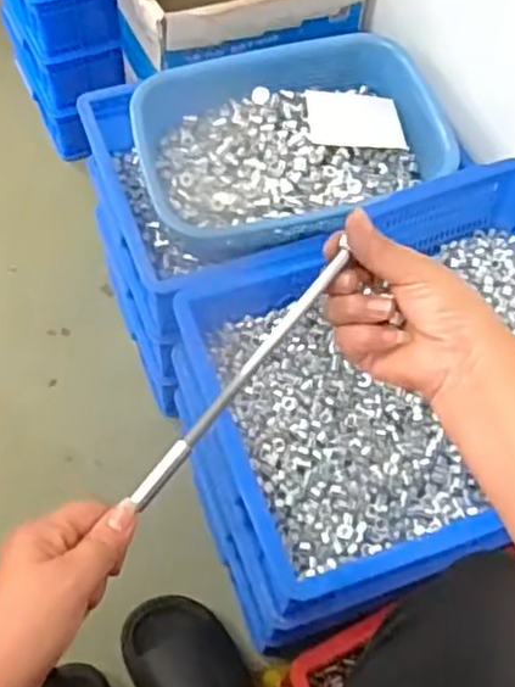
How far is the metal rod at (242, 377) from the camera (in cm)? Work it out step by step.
Opposite edges: (349, 246), (133, 508)
Physical size: about 20.7 cm
Size in pixels = sqrt((349 - 133)^2 + (508 - 246)^2) = 340 px
Focal length: about 750 px
Distance from the camera = focal length * physical size / size in pixels = 750 * 20.7 / 340 = 45.7 cm
